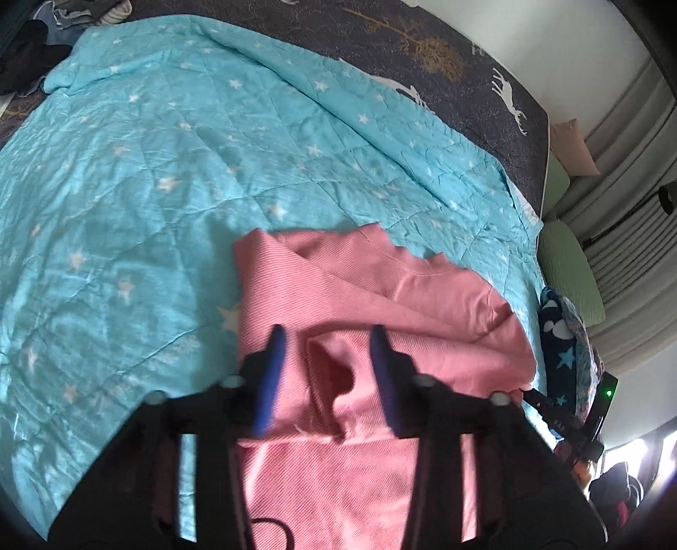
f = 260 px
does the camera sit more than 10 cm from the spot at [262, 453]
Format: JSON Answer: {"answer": true}
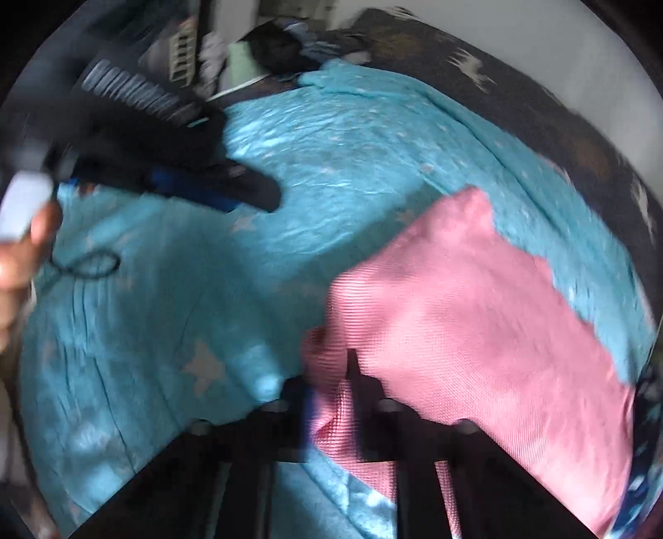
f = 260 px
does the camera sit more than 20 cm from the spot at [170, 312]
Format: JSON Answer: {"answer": false}
